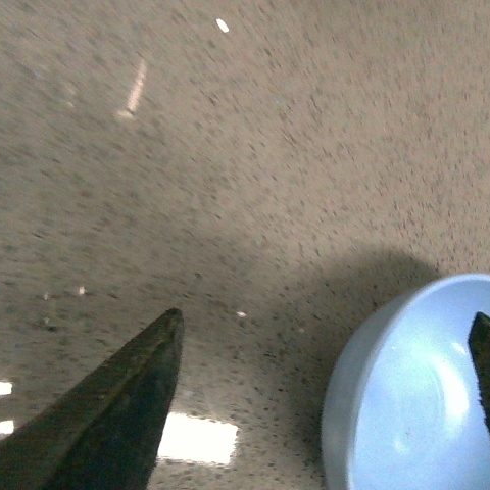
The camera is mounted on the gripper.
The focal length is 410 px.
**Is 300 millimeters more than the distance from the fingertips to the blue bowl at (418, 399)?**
Yep

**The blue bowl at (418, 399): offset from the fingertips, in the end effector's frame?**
Right: 63 millimeters, then down: 114 millimeters, then forward: 72 millimeters

